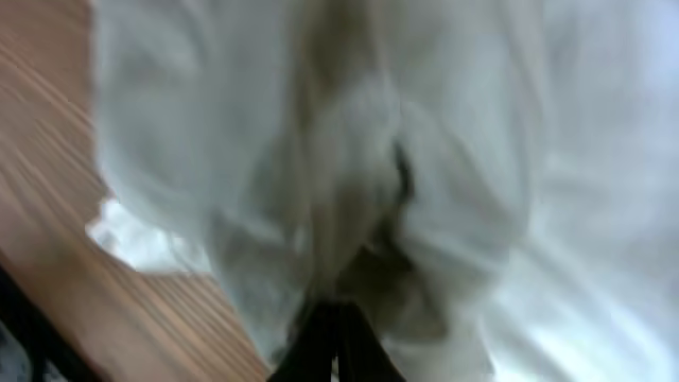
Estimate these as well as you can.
gripper lateral delta to the white fabric seen at <248, 128>: Left: 4 centimeters
fingers to the white fabric seen at <248, 128> forward along the tool axis: 10 centimeters
